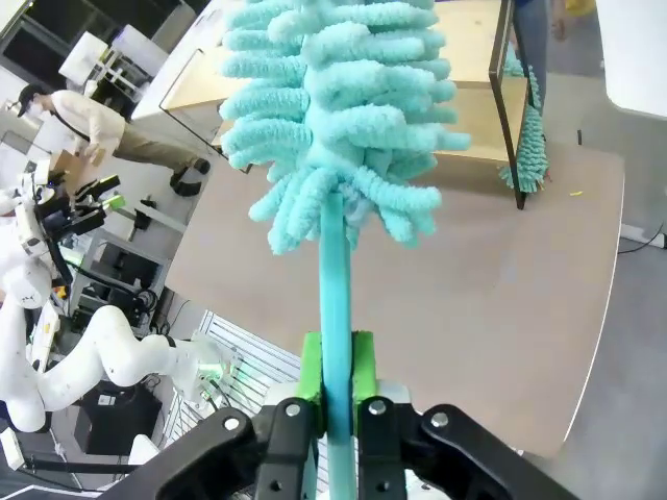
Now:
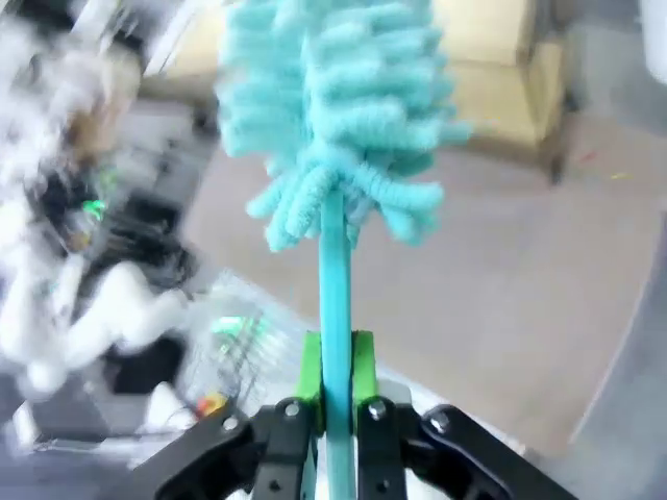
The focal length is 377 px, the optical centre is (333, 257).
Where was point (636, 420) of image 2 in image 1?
[623, 438]
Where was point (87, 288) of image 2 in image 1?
[59, 345]
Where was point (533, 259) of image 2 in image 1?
[510, 277]
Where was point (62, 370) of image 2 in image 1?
[41, 411]
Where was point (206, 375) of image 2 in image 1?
[186, 425]
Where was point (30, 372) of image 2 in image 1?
[10, 410]
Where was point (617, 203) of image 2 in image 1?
[583, 218]
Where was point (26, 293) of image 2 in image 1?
[11, 323]
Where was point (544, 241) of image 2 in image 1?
[519, 259]
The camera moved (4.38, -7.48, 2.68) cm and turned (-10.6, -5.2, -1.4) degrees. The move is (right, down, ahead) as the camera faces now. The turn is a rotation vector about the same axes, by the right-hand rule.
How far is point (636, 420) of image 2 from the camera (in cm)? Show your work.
Match in image 1: (623, 438)
Lens distortion: too large to triangulate
Depth by eye ≈ 92.3 cm
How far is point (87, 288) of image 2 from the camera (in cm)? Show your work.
Match in image 1: (59, 345)
Lens distortion: too large to triangulate
Depth by eye ≈ 217.4 cm
